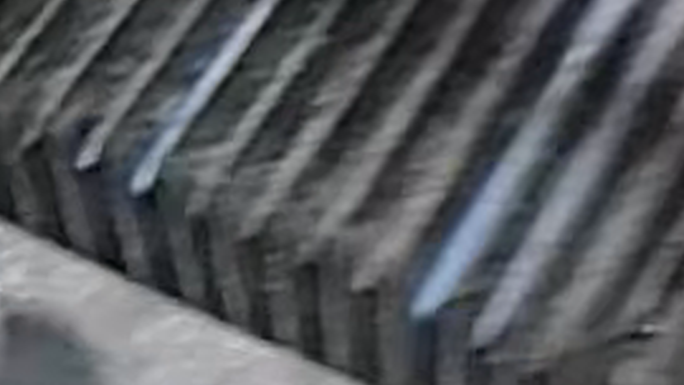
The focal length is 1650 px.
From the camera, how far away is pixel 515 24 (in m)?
0.60

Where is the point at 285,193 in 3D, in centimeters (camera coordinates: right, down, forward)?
(-1.9, 0.0, 55.8)

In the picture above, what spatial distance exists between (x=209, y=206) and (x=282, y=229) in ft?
0.10

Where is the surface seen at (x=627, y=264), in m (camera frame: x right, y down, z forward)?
(0.094, 0.024, 0.545)

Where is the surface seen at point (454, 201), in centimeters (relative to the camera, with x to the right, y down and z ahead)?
(3.8, 0.3, 55.5)

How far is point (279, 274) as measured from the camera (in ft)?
1.89

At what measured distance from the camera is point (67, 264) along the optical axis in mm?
641

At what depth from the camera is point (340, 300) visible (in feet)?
1.85

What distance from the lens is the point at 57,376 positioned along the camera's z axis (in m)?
0.61

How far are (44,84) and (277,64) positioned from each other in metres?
0.08

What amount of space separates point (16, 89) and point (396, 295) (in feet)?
0.51

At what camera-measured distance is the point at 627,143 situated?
56.7 centimetres

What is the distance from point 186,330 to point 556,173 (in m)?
0.16

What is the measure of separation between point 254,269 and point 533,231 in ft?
0.33

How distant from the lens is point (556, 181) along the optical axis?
22.08 inches

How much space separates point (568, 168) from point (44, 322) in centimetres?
20.7

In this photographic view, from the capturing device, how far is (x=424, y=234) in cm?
54.8

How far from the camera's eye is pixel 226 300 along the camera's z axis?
619 mm
